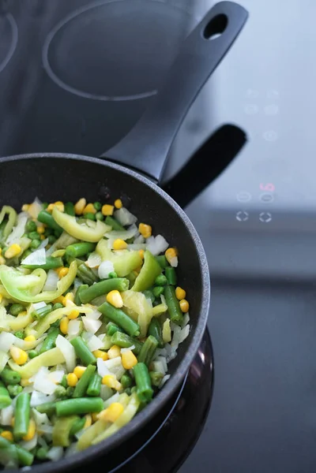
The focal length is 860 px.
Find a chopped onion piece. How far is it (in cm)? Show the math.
Position in the image: (66, 352)
Edges: (60, 335), (73, 370)
Size in pixels = √((73 − 60)² + (370 − 335)²) = 37 px
True size ≈ 2.7 cm
Depth = focal length × true size / size in pixels = 860 × 2.7 / 37 = 62.8 cm
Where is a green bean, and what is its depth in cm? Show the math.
Position in the image: (103, 288)
Edges: (80, 296), (127, 281)
Size in pixels = √((127 − 80)² + (296 − 281)²) = 49 px
True size ≈ 3.8 cm
Depth = focal length × true size / size in pixels = 860 × 3.8 / 49 = 66.7 cm
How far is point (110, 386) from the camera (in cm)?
60.6
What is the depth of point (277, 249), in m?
0.709
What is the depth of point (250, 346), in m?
0.657
